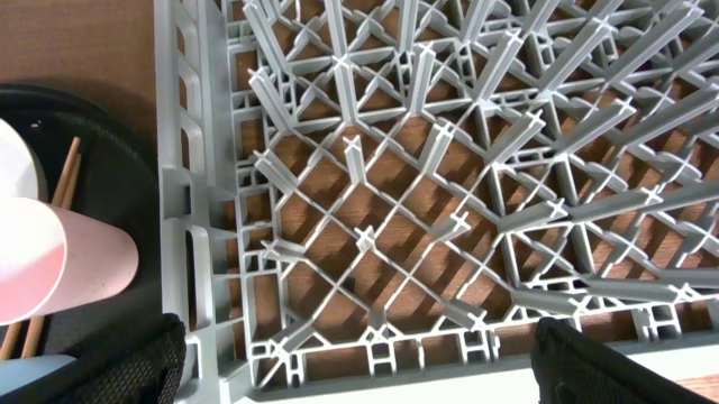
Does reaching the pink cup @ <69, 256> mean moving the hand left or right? Left.
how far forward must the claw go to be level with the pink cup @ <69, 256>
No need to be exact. About 11 centimetres.
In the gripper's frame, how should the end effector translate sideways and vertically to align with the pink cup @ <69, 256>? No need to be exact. Left by 17 centimetres / down by 5 centimetres.
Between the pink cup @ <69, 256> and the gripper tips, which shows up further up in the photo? The pink cup @ <69, 256>.
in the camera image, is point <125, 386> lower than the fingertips Yes.
